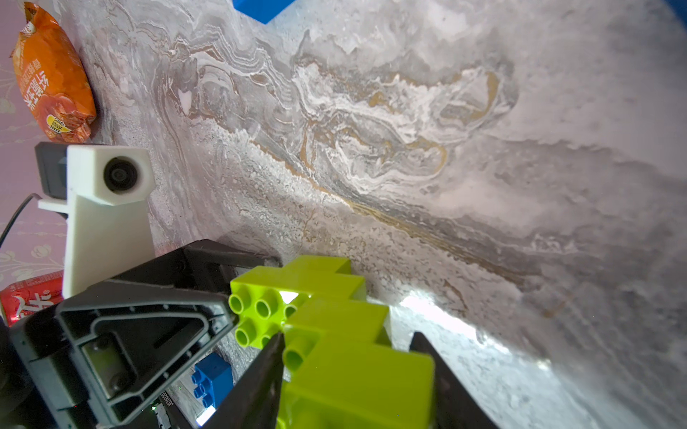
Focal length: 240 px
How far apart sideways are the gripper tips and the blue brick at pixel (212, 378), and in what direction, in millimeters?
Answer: 122 mm to the left.
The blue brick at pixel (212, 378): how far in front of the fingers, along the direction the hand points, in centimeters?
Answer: Around 7.0 cm forward.
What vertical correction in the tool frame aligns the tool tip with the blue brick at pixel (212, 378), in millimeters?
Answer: The gripper should go 142 mm down.
